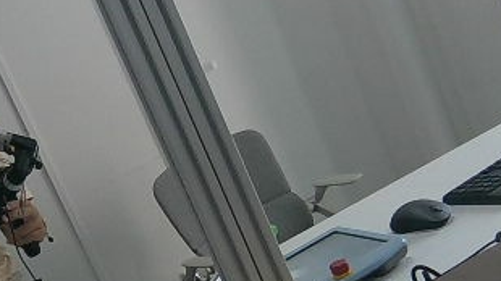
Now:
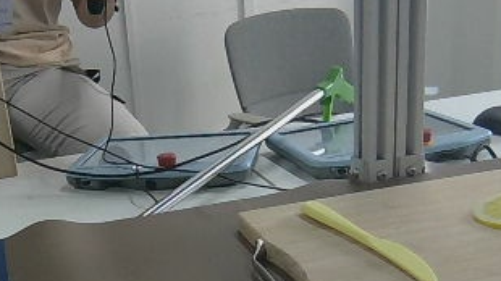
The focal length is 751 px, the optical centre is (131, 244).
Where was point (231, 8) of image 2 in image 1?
[155, 158]
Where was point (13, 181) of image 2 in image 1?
out of view
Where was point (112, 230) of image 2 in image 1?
out of view
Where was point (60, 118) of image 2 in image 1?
out of view
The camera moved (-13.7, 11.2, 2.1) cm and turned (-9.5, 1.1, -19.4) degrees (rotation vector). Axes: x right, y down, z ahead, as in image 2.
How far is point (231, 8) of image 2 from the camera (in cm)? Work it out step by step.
Same point in image 1: (155, 158)
Lens distortion: small
Corrected for the turn = (155, 158) rotated by (9.5, -1.1, 19.4) degrees = (191, 42)
Shift in x = 191 − 231 = -40 px
Pixels from centre = 191 − 131 = 60 px
Depth = (focal length × move right − pixels from centre × move ahead) / shift = (751 × (-13.7) − 60 × 2.1) / (-40) = (-10288.7 − 126) / (-40) = -10414.7 / (-40) = 260.4 cm
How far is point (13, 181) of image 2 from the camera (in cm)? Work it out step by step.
Same point in image 1: out of view, so can't triangulate
Depth by eye ≈ 128.5 cm
